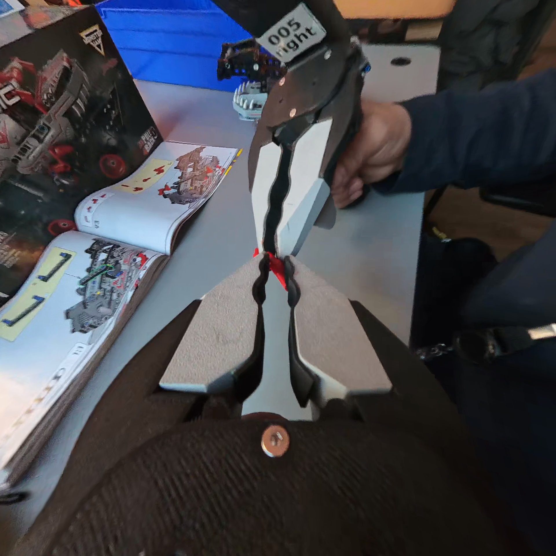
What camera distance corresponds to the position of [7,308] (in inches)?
8.88

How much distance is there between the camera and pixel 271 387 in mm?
176

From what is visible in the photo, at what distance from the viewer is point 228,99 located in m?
0.410

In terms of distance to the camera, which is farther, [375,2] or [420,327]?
[375,2]

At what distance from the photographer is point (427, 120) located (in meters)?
0.208

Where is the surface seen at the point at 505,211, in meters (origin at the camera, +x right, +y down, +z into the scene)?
(1.040, -0.303, 1.066)

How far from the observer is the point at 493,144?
226mm

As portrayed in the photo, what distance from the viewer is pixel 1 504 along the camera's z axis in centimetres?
14.8

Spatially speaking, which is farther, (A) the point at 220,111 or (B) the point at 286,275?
(A) the point at 220,111

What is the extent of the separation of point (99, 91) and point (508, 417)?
0.480 m

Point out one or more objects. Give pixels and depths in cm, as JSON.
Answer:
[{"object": "open instruction booklet", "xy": [135, 234], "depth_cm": 25.0}, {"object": "blue bin", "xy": [168, 45], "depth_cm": 39.3}, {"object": "partly built model", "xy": [249, 69], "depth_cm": 27.0}, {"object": "grey table", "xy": [355, 240], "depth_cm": 23.7}]

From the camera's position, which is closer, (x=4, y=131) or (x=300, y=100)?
(x=300, y=100)

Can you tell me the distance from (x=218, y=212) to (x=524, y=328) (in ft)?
0.952

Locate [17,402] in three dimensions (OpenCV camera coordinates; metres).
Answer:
(-0.197, 0.094, 0.176)

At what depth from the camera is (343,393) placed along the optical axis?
0.207ft

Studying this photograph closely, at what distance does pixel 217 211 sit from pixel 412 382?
25.8cm

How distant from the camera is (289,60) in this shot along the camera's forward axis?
0.586ft

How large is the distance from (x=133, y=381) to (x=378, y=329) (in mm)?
78
